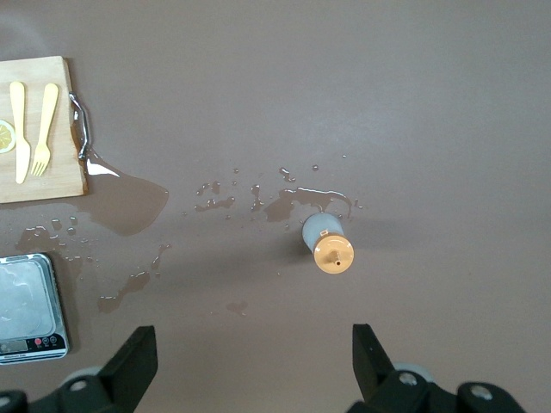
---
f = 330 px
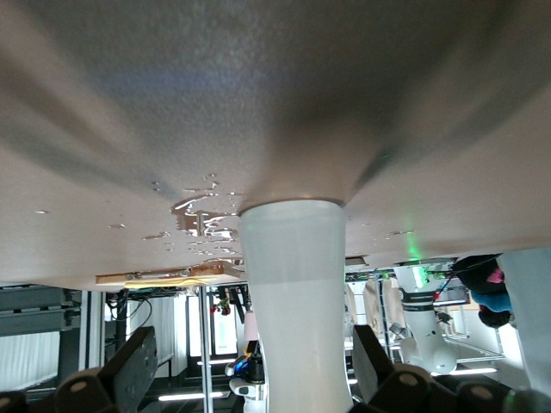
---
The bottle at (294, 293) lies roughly 3.2 centimetres from the fingertips.
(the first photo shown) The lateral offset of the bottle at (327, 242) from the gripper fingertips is 8.0 centimetres to the right.
